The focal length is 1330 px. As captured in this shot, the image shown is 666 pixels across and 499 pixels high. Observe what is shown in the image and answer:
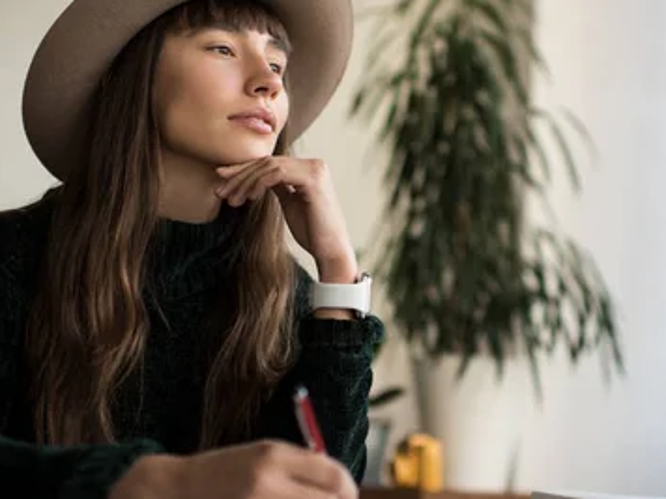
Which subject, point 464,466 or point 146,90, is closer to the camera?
point 146,90

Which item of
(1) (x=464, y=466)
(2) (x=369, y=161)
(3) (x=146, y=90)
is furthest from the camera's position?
(2) (x=369, y=161)

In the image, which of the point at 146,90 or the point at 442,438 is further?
the point at 442,438

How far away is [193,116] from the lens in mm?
1556

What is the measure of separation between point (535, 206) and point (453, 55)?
0.55 metres

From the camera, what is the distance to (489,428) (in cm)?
336

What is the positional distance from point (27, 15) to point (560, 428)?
1.81 meters

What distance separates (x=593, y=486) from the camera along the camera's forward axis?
352cm

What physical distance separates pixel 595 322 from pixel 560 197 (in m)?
0.40

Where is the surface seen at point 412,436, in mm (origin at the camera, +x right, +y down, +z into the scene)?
(198, 466, 3310)

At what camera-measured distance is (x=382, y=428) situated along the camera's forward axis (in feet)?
11.2

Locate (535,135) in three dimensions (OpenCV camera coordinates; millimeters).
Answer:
(564, -317, 3680)

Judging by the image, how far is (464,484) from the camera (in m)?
3.35

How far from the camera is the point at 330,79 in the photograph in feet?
5.85

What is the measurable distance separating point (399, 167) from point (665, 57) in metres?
0.77

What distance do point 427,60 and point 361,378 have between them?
238cm

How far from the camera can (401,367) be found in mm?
3988

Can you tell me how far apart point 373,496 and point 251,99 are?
1.73 metres

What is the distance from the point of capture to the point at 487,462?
3345mm

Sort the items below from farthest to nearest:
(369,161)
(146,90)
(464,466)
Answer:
(369,161) → (464,466) → (146,90)

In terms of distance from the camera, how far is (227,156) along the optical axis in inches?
60.9

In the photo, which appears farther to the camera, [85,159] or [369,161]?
[369,161]

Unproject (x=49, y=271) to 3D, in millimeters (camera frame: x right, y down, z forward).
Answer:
(-317, 25, 1503)
